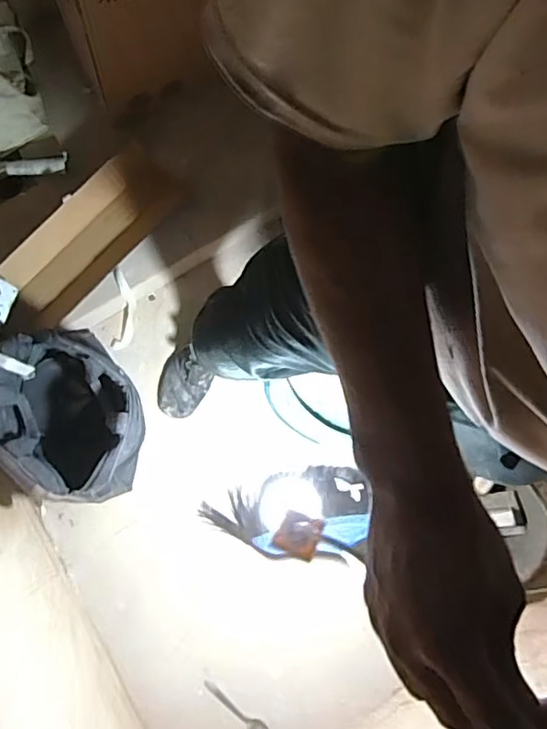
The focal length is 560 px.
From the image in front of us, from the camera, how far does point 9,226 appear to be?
1.212m

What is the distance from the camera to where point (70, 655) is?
1143 mm

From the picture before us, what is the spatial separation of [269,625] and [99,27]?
1.231 metres

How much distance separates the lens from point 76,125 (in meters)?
1.234

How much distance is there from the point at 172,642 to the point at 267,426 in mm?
477

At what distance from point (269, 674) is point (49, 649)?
0.437 m

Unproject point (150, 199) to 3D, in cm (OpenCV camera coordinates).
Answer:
(-29.0, -38.9, 123.6)

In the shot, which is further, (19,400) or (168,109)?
(168,109)

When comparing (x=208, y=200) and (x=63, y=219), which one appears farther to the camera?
(x=208, y=200)

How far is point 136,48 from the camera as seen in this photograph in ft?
3.378

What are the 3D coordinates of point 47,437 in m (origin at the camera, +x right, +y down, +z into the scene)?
(-0.478, 0.143, 1.162)

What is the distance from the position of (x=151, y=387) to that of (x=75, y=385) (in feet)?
0.558

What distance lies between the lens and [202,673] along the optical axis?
121.8 centimetres

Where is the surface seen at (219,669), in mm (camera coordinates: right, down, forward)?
(-120, 600, 1224)

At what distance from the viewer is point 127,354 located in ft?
4.229

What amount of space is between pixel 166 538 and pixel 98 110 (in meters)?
1.015

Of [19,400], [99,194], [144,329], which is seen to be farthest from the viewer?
[144,329]

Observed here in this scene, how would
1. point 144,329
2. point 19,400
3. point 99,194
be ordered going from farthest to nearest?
point 144,329 > point 99,194 > point 19,400

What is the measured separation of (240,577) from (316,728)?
0.296 m

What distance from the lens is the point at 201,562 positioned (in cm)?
125.6

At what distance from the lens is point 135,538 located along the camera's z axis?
122.7 centimetres

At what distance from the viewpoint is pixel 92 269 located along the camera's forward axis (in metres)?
1.210
